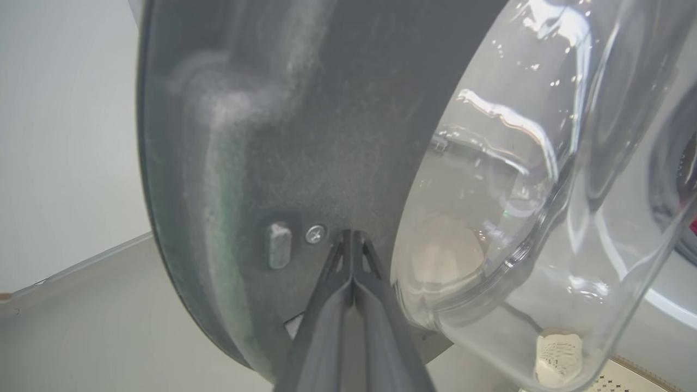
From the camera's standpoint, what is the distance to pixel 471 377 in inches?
19.30
